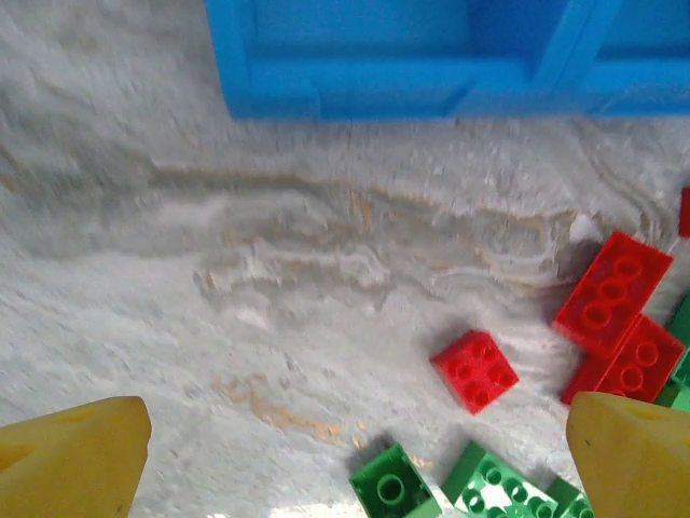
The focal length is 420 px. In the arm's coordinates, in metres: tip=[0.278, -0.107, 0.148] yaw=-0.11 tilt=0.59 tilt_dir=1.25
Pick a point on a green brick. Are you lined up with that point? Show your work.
Green brick: at (389, 486)
Going straight down, the gripper lands at: (321, 357)
Offset right in the picture ≈ 0.034 m
Offset up in the picture ≈ -0.062 m
Picture right, in the arm's axes = (cos(yaw), sin(yaw)) = (cos(-0.11), sin(-0.11)) = (0.994, -0.110)
Picture up, in the arm's axes = (-sin(yaw), cos(yaw)) = (0.110, 0.994)
Move = offset right × picture right + offset up × picture up = 0.034 × (0.994, -0.110) + (-0.062) × (0.110, 0.994) = (0.027, -0.065) m
New position = tip + move = (0.278, -0.107) + (0.027, -0.065) = (0.305, -0.172) m
Distance to move = √(0.027² + (-0.065)²) = 0.070 m
Lined up (within 0.02 m)? 0.070 ≥ 0.02, so no
